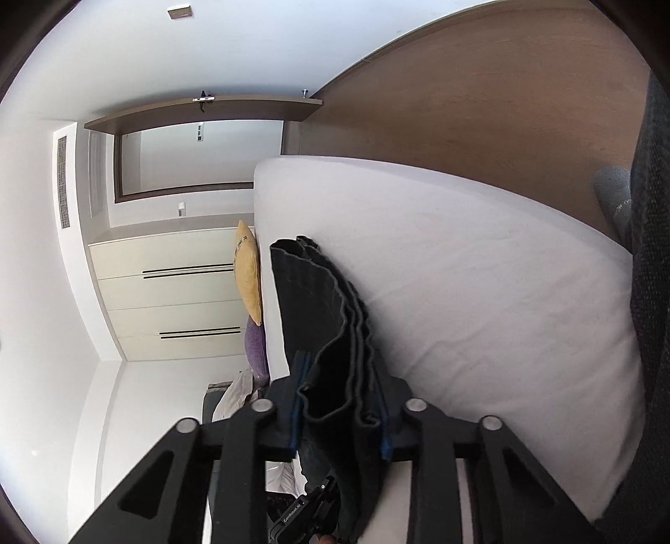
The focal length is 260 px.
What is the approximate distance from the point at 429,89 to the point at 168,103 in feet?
6.397

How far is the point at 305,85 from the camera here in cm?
151.9

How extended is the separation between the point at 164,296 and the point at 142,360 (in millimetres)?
922

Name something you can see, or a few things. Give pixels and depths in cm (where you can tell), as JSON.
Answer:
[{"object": "dark chair", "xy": [649, 293]}, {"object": "pants", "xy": [318, 301]}, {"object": "purple pillow", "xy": [256, 347], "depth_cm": 121.6}, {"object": "white bed", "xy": [482, 293], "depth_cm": 9.2}, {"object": "yellow pillow", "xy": [248, 276], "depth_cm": 109.8}, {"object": "wooden floor", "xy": [482, 96], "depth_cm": 48.9}]

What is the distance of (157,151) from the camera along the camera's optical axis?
2363 millimetres

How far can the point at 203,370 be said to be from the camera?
227.7cm

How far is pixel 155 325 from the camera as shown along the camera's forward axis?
2142 millimetres

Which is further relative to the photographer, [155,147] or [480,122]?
[155,147]

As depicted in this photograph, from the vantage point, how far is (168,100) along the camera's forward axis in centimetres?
133.4

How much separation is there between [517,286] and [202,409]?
2366 millimetres

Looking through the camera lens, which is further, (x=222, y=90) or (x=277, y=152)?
(x=277, y=152)

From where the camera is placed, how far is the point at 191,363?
2333 mm

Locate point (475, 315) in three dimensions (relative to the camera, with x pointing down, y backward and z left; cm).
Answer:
(1.1, -9.6, -5.9)

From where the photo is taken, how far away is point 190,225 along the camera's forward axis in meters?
2.079

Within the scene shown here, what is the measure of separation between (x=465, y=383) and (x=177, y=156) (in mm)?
3609

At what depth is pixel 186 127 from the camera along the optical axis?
2377 mm

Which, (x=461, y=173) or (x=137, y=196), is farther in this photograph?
(x=137, y=196)

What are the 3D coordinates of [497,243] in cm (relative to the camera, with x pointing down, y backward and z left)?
(-1.8, -8.4, -6.3)
